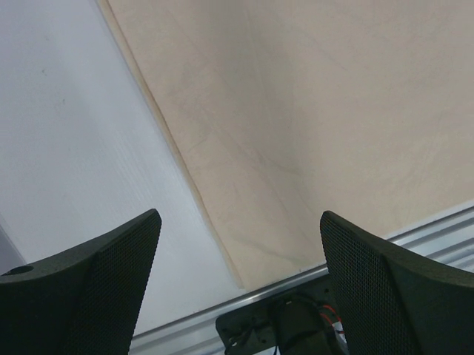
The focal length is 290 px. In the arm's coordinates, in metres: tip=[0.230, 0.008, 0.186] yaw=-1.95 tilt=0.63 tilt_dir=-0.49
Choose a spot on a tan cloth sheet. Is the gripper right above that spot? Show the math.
Tan cloth sheet: at (305, 107)
Where the gripper would land: (228, 160)
Error right in the image ≈ 0.084 m
Error up in the image ≈ 0.057 m
Image right, in the arm's axes = (cos(yaw), sin(yaw)) = (cos(-1.95), sin(-1.95)) = (-0.370, -0.929)
Image up, in the arm's axes = (-sin(yaw), cos(yaw)) = (0.929, -0.370)
Move = error right · image right + error up · image up = 0.084 · (-0.370, -0.929) + 0.057 · (0.929, -0.370) = (0.022, -0.099) m
New position = tip + move = (0.230, 0.008) + (0.022, -0.099) = (0.252, -0.091) m
Distance to move = √(0.022² + (-0.099)²) = 0.101 m
Lined up (within 0.02 m)? 0.101 ≥ 0.02, so no
